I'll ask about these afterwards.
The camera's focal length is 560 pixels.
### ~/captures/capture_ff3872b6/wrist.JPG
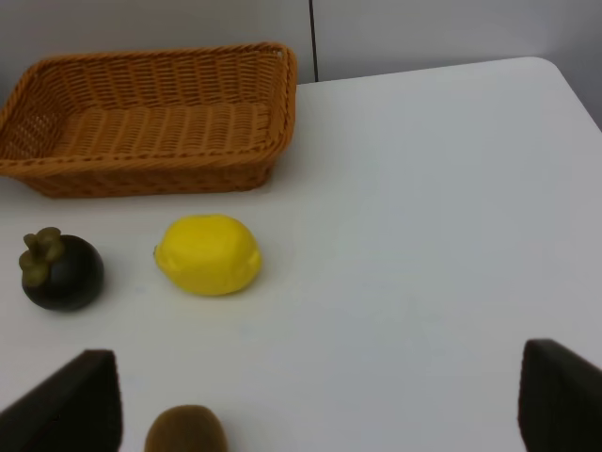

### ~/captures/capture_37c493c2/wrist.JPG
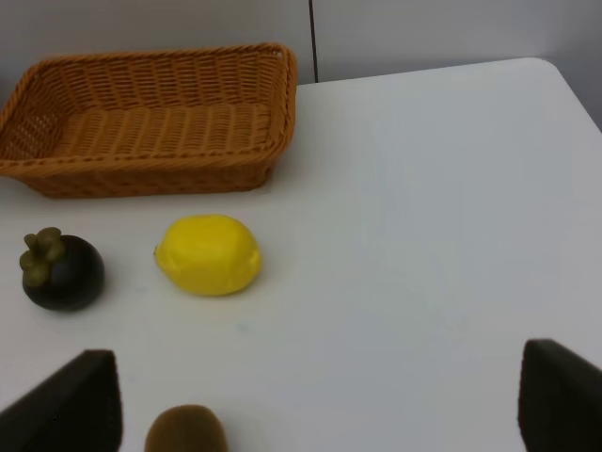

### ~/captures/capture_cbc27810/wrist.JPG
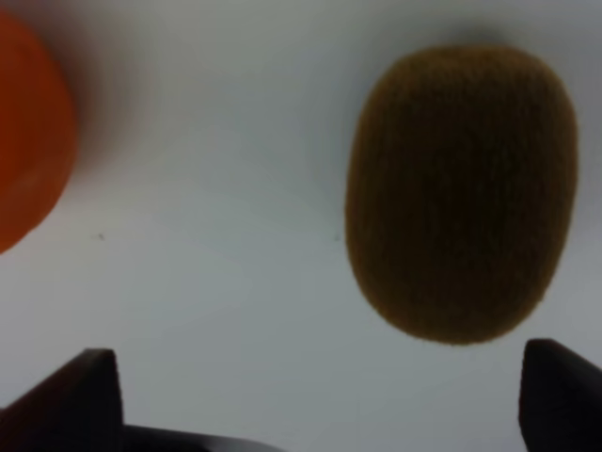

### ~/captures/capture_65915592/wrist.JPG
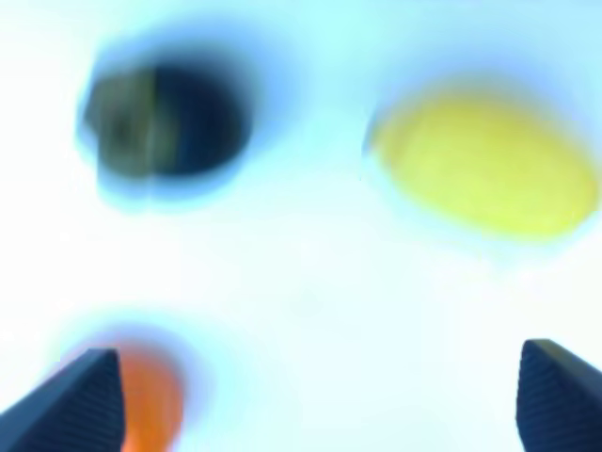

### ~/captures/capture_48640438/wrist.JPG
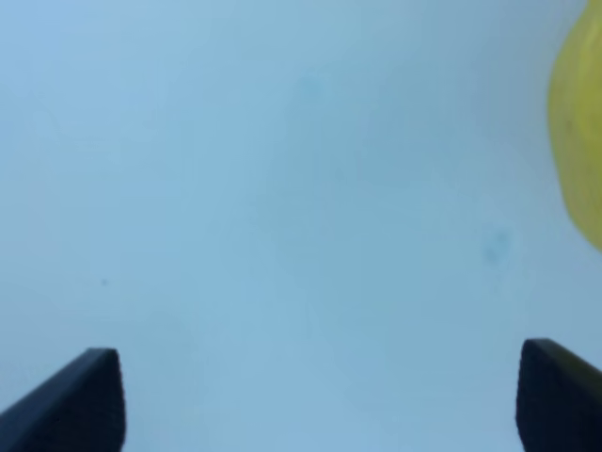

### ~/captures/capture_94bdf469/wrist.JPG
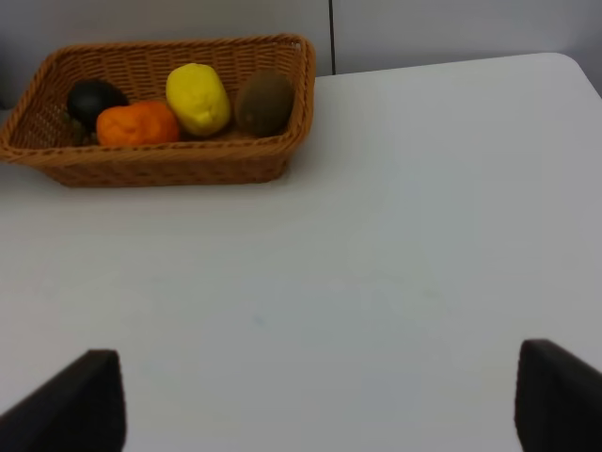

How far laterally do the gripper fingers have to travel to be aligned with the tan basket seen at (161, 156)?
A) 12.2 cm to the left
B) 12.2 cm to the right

A) 12.2 cm to the left

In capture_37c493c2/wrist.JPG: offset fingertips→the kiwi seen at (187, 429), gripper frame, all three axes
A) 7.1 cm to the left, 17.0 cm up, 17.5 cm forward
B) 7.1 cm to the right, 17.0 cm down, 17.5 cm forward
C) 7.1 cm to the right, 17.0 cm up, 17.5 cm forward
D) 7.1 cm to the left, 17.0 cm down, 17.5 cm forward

D) 7.1 cm to the left, 17.0 cm down, 17.5 cm forward

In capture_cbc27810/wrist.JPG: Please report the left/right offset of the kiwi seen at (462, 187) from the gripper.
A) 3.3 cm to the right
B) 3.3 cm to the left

A) 3.3 cm to the right

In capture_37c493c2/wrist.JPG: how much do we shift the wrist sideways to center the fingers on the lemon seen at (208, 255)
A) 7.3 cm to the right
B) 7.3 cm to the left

B) 7.3 cm to the left

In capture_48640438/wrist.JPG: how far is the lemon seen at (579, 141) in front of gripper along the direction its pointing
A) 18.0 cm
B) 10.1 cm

B) 10.1 cm

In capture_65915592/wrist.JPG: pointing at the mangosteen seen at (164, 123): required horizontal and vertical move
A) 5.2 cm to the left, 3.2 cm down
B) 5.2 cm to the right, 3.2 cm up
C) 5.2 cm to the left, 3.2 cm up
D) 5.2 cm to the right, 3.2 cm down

C) 5.2 cm to the left, 3.2 cm up

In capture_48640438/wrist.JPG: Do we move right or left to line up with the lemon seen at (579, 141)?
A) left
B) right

B) right

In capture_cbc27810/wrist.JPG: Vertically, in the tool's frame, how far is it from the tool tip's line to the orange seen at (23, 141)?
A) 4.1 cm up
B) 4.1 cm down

A) 4.1 cm up

